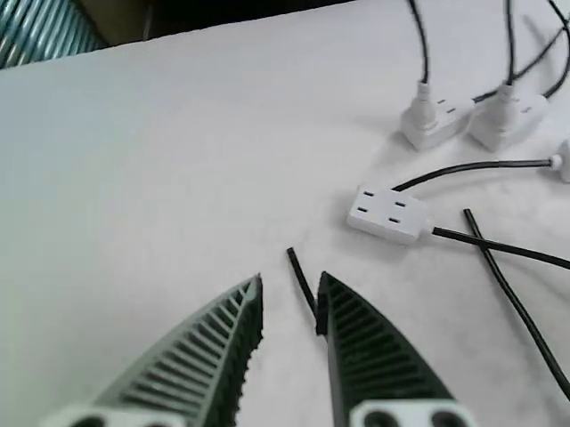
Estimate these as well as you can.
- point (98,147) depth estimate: 32.4 cm
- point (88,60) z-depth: 37.8 cm
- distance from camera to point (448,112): 27.2 cm
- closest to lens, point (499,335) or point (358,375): point (358,375)
